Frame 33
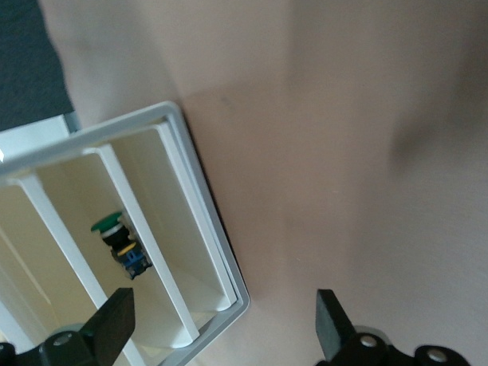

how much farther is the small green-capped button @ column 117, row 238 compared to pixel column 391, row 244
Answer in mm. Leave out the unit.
161
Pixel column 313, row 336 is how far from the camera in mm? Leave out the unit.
339
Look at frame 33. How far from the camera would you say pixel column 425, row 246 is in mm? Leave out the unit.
189
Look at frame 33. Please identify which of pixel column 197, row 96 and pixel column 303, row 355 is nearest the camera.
pixel column 197, row 96
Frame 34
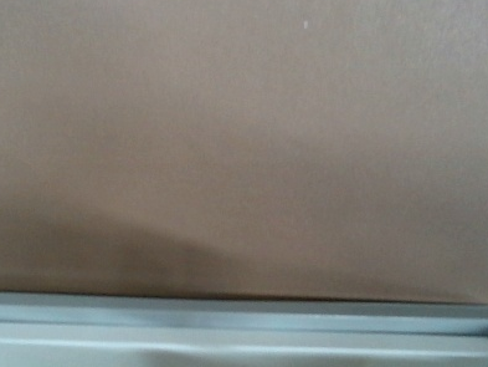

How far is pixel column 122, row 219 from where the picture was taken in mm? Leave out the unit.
199
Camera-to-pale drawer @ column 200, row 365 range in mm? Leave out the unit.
196
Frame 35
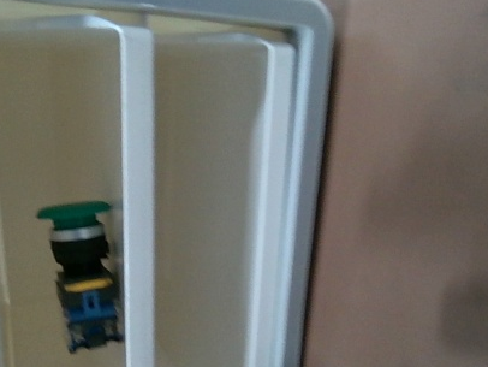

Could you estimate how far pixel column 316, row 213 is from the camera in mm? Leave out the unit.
235
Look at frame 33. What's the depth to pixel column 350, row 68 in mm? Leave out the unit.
178
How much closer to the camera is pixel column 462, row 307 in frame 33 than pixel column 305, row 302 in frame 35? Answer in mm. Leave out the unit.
56
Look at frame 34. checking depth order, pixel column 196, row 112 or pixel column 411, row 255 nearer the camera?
pixel column 196, row 112
